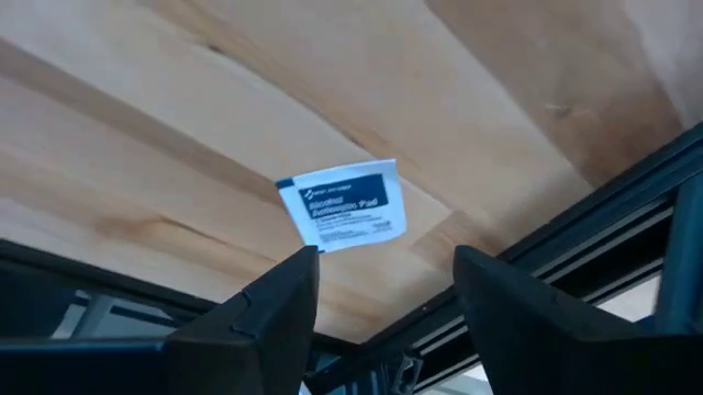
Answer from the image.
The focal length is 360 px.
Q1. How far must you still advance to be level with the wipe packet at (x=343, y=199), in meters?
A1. Approximately 0.055 meters.

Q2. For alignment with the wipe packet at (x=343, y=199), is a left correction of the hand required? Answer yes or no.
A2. yes

